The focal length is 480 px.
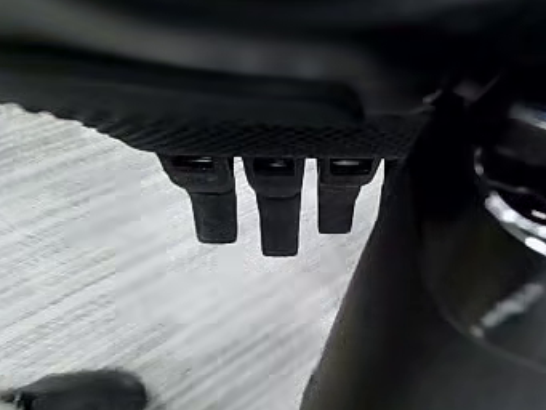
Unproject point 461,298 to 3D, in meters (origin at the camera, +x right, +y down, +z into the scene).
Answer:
(0.025, 0.013, 0.062)

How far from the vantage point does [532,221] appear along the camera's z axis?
0.196 feet

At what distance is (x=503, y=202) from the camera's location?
0.198 ft

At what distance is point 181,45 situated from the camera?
2.49 inches

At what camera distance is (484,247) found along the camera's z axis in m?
0.060

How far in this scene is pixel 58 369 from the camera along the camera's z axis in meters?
0.588

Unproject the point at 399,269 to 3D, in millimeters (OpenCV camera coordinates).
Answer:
(19, 10, 70)

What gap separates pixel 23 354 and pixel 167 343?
0.496 feet

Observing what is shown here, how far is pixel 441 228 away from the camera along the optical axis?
0.212 ft

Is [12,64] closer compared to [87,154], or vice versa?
[12,64]

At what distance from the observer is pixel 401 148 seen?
87 mm

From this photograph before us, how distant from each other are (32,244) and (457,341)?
63.2 cm

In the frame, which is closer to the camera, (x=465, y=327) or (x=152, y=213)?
(x=465, y=327)

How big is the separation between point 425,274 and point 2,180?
0.657 meters

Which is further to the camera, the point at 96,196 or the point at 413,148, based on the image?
the point at 96,196

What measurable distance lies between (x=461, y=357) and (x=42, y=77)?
6.8 cm

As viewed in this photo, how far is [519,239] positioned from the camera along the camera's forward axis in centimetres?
5.7

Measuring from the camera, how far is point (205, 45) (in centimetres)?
6.3

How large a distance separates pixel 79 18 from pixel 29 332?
0.608 meters

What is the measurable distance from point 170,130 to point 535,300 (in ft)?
0.210

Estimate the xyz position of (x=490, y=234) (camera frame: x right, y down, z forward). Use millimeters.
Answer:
(28, 4, 59)
